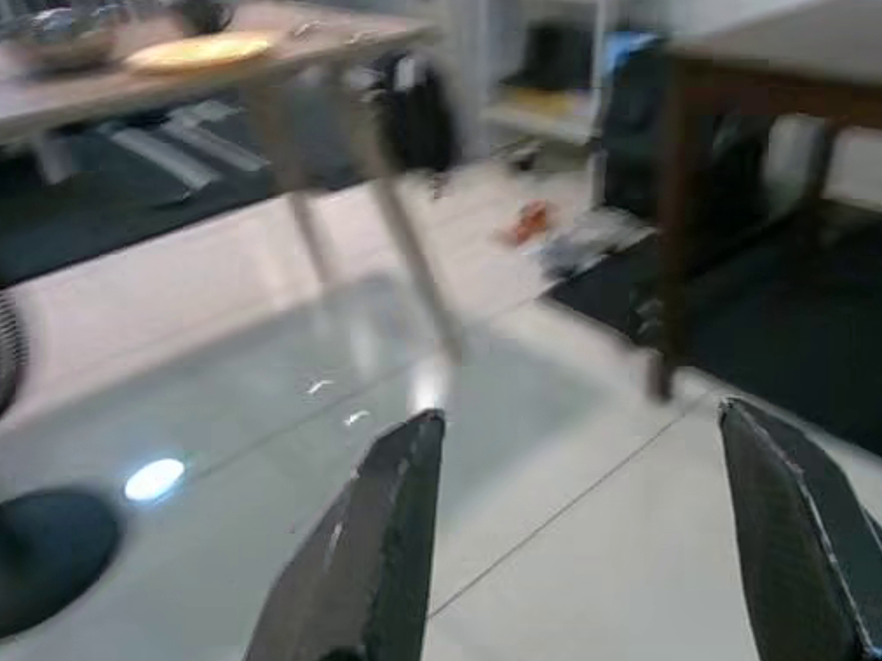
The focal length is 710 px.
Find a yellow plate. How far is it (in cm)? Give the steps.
Location: (225, 49)
Edge pixels: (126, 64), (276, 42)
Span in pixels = √((276 − 126)² + (64 − 42)²) = 152 px
Physical span ≈ 20.1 cm
Depth = focal length × physical span ÷ span in pixels = 710 × 20.1 ÷ 152 = 93.9 cm
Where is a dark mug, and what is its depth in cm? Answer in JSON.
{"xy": [201, 14], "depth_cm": 110.7}
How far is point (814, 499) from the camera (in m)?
0.078
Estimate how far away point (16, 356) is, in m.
0.966
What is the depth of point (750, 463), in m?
0.093
